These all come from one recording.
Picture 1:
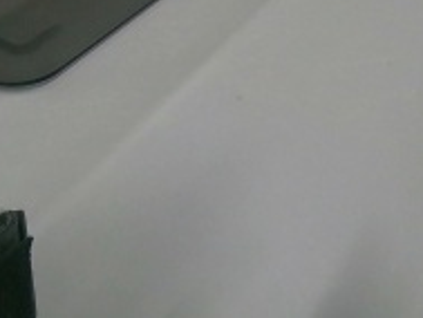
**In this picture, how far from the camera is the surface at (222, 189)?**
The surface at (222, 189) has a depth from the camera of 17cm.

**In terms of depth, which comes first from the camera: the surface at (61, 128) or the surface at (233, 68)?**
When the surface at (61, 128) and the surface at (233, 68) are compared by distance to the camera, the closer is the surface at (61, 128).

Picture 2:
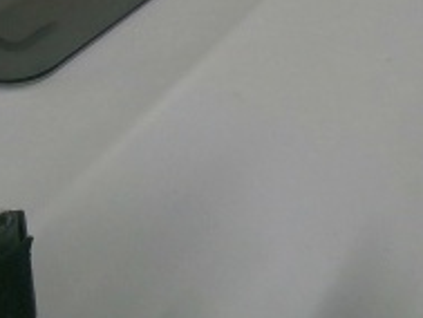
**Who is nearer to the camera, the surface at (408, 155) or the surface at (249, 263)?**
Checking the surface at (408, 155) against the surface at (249, 263), the one with less depth is the surface at (249, 263).

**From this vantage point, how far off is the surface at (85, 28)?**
The surface at (85, 28) sits 21cm from the camera.

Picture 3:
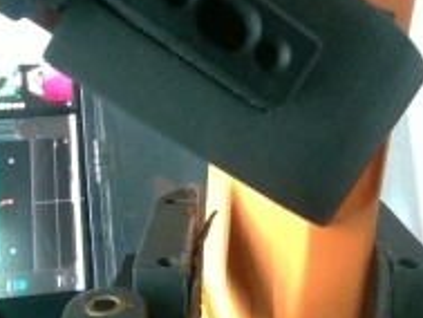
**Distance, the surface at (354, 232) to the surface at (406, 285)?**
Measured point to point, the surface at (354, 232) and the surface at (406, 285) are 2cm apart.

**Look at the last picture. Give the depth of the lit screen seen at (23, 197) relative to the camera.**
The depth at the lit screen seen at (23, 197) is 142cm.

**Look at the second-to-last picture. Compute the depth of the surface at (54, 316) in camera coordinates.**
The range from the camera to the surface at (54, 316) is 13cm.

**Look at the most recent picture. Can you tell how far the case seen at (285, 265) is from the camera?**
The distance from the camera to the case seen at (285, 265) is 7cm.

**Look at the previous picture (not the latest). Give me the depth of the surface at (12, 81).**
The depth at the surface at (12, 81) is 19cm.

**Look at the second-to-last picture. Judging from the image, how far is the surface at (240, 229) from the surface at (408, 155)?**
Measured point to point, the surface at (240, 229) and the surface at (408, 155) are 7cm apart.

